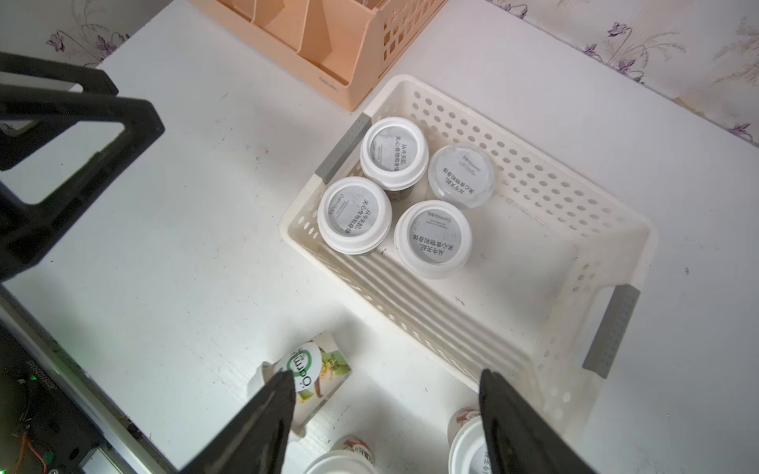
whats the distance gripper tips -> the white perforated plastic basket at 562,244
Answer in a sentence. The white perforated plastic basket sits 12.7 in from the gripper's fingertips.
How far is it, along the gripper's heading, from the fingertips to the yogurt cup at 433,231? Answer in a sentence. The approach-axis offset between the TCP and the yogurt cup at 433,231 is 6.5 in.
Is the yogurt cup at 433,231 sitting left or right of the fingertips? Answer in a sentence. In this image, the yogurt cup at 433,231 sits on the gripper's right.
